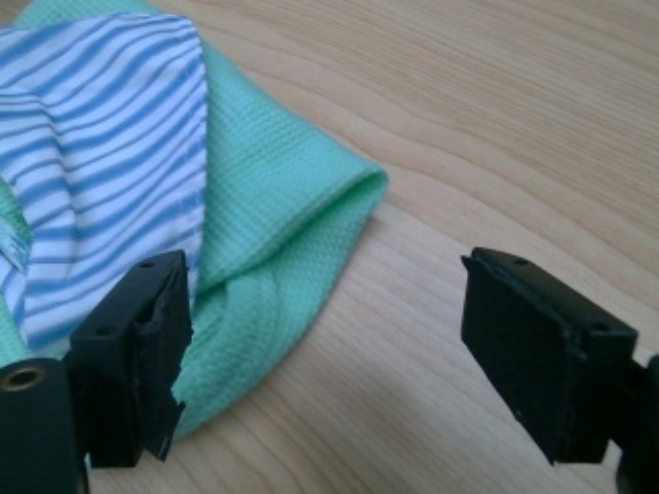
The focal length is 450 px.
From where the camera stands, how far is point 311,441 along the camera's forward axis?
0.405 feet

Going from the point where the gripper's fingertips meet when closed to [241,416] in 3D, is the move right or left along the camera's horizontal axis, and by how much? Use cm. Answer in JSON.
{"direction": "left", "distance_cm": 2.3}

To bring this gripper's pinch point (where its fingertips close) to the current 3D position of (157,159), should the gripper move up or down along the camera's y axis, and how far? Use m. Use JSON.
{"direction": "up", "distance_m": 0.034}

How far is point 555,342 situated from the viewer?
2.84 inches

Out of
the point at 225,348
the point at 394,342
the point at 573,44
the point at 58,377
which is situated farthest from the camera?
the point at 573,44

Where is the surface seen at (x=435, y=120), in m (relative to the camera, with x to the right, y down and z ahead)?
(0.041, -0.050, 0.179)

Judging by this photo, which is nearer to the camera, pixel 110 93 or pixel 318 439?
pixel 318 439

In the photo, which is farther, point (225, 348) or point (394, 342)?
point (394, 342)

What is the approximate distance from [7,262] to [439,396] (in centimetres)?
13.5

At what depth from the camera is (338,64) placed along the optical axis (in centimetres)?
19.3

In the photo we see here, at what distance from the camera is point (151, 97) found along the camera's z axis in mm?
145

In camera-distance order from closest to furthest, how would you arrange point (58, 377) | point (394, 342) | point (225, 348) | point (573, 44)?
1. point (58, 377)
2. point (225, 348)
3. point (394, 342)
4. point (573, 44)

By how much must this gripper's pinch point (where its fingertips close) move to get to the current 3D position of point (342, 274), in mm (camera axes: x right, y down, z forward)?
(6, 3, 34)

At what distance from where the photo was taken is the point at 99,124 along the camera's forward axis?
0.464 feet

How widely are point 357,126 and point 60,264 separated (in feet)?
0.380

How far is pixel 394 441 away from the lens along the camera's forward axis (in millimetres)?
125

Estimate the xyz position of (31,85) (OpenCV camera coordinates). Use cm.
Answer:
(-10.3, -5.6, 14.5)

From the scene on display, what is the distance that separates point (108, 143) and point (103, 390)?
0.333 feet

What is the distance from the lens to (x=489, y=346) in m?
0.091

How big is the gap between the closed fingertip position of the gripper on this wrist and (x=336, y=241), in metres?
0.031

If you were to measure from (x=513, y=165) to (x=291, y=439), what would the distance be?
0.123 m

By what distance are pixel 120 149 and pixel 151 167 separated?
14 mm

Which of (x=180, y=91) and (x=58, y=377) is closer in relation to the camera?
(x=58, y=377)

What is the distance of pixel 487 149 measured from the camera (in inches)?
6.83

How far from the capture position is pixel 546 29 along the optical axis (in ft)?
0.679

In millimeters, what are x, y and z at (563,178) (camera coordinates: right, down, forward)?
(83, -25, 169)

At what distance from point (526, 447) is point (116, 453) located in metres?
0.107
